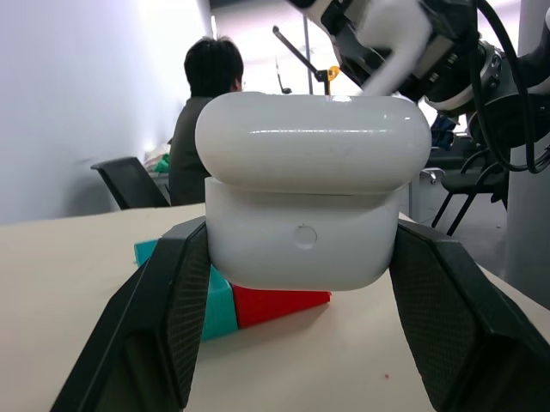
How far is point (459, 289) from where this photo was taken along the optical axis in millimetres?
63

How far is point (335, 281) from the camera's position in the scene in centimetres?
8.8

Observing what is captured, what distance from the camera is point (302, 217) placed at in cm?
8.4

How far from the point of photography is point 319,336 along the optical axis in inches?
10.90

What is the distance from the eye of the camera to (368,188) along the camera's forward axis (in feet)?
0.26

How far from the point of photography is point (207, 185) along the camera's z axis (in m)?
0.09

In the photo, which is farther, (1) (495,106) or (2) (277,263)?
(1) (495,106)

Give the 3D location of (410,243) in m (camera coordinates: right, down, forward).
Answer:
(0.034, 0.009, 0.083)

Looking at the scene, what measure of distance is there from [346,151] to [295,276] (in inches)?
1.38

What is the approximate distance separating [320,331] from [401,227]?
217 mm

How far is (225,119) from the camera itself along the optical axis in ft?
0.25

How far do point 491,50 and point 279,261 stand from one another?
11.80 inches

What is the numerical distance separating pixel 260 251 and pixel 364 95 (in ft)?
0.15

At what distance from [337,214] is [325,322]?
23.5 cm

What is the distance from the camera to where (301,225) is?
0.277 ft

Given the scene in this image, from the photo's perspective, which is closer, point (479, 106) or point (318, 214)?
point (318, 214)

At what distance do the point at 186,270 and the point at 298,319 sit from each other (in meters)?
0.25

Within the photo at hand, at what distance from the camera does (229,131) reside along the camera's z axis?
0.248 ft

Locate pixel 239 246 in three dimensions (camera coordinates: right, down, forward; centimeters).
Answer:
(-0.9, 1.0, 8.7)

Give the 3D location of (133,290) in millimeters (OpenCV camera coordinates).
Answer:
(-27, 16, 66)
